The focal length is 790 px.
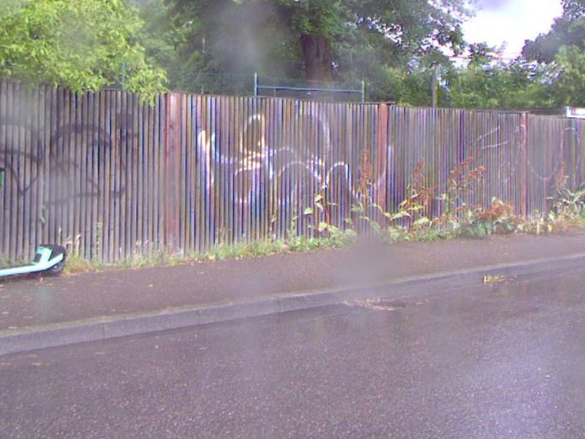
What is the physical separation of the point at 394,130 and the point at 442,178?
1.40m

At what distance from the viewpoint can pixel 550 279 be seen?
16228 mm

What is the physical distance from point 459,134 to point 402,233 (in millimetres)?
2527

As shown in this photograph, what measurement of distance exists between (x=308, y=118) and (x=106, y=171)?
3460 mm

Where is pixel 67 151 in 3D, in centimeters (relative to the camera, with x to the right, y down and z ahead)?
(-264, -75, 897)

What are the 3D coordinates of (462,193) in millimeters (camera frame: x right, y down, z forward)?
(2888, -461, 14394)

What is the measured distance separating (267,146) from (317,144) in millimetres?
979

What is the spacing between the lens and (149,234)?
387 inches

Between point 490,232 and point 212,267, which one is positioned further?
point 490,232

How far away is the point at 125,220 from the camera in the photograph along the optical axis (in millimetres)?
9589

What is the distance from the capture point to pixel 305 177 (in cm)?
1173

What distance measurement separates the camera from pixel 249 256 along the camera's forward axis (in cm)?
1013

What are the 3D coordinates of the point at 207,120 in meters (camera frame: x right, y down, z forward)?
(-1.12, -1.25, 10.34)

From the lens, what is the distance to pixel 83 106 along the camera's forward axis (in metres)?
9.08

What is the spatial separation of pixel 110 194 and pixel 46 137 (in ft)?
3.53

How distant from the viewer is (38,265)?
8.32 metres

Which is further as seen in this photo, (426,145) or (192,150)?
(426,145)

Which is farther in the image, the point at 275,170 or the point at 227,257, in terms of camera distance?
the point at 275,170

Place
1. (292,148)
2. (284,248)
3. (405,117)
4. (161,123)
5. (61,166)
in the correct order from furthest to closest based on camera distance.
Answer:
(405,117) → (292,148) → (284,248) → (161,123) → (61,166)

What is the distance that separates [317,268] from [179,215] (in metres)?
2.55

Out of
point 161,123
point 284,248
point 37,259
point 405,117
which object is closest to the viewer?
point 37,259

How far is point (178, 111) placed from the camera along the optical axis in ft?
32.9

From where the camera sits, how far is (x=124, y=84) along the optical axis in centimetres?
912
